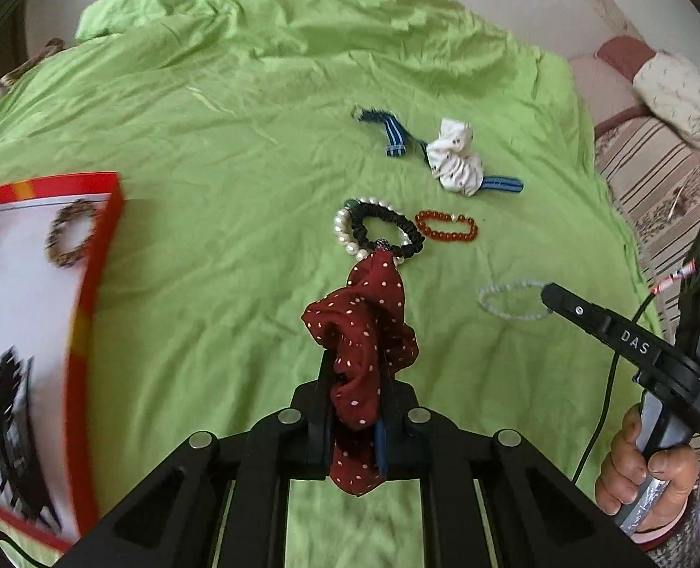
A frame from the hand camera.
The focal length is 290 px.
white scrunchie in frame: yep
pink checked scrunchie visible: nope
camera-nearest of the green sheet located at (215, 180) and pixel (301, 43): green sheet located at (215, 180)
